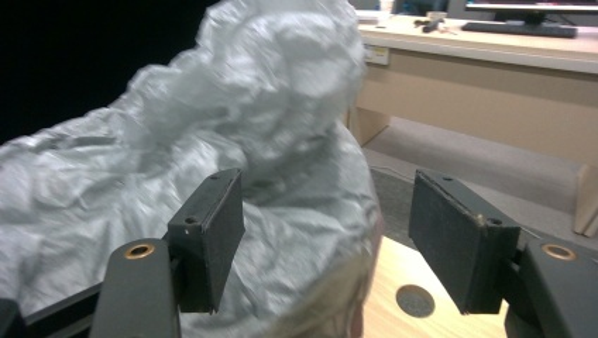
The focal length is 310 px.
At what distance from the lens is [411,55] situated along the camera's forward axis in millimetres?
1456

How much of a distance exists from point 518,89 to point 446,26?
0.509 m

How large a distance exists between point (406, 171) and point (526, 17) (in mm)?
941

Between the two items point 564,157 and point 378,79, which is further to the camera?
point 378,79

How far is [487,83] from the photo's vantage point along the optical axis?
4.306 ft

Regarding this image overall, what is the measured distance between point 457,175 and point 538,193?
38.9 centimetres

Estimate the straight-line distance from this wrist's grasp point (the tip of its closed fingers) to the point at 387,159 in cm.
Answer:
185.7

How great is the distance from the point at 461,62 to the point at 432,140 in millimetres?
827

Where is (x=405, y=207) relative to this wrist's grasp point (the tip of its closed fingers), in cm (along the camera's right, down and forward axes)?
(51.9, 18.4, 140.3)

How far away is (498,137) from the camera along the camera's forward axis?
4.536 feet

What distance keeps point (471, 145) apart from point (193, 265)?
2283 mm

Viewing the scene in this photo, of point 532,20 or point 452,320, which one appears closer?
point 452,320

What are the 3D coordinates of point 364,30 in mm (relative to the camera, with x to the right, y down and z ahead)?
(337, -713, 1565)

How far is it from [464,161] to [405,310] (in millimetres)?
1724

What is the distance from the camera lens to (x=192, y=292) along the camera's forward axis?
0.234 ft

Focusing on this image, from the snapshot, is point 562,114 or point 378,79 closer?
point 562,114

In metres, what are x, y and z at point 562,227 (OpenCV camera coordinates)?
(1.198, 0.265, 1.384)

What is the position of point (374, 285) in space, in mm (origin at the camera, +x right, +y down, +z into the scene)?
(106, 162, 426)

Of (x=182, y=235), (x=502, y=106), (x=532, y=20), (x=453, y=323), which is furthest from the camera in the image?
(x=532, y=20)

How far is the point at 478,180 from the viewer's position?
66.78 inches

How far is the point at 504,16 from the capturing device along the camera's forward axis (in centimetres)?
154.2

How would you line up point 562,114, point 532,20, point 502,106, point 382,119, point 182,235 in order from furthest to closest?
point 382,119, point 532,20, point 502,106, point 562,114, point 182,235

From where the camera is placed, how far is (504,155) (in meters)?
1.904

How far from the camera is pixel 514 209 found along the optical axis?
149.3 centimetres

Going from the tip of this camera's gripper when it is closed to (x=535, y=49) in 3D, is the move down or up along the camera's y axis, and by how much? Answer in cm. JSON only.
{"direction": "up", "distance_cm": 46.5}

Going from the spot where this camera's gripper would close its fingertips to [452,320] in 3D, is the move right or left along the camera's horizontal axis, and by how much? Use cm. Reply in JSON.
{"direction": "right", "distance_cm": 18.3}

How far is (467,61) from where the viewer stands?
1.318 m
